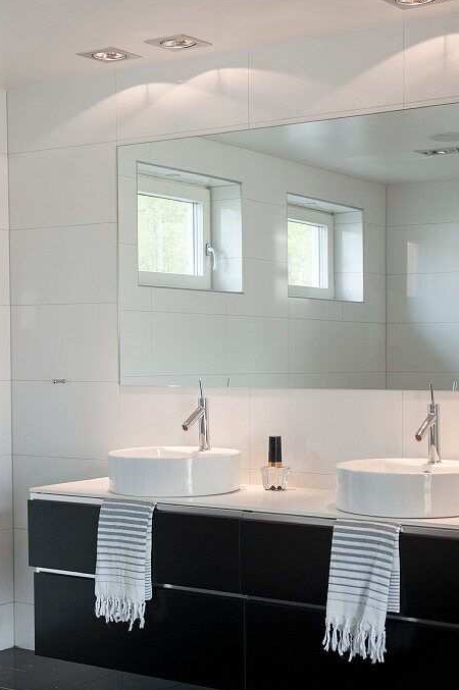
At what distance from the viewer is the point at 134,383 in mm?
4136

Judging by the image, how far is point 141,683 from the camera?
3990 millimetres

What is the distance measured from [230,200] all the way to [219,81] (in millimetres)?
433

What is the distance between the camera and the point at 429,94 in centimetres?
345

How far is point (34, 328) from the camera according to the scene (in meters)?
4.46

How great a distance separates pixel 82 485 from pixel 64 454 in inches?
19.8

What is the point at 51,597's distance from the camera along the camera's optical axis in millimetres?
3749

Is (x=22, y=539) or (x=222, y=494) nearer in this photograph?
(x=222, y=494)

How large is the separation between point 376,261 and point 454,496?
90 cm

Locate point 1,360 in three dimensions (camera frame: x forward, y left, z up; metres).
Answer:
(4.51, 0.94, -0.07)

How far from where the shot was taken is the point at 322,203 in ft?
12.0

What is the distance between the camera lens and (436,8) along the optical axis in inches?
131

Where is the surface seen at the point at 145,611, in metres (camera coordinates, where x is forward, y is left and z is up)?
(3.49, 0.28, -0.87)

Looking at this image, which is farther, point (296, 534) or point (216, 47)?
point (216, 47)

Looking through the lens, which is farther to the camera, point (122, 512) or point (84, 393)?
point (84, 393)

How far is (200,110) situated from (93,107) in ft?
1.70

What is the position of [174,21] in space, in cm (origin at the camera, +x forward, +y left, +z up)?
(350, 17, 103)

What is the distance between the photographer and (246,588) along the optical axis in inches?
128

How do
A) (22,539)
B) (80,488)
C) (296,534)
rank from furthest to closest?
(22,539), (80,488), (296,534)

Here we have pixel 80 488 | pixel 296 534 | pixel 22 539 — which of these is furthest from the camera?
pixel 22 539

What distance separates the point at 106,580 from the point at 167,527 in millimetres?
287

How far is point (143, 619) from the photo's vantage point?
11.4ft

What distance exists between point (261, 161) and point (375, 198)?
1.53 feet
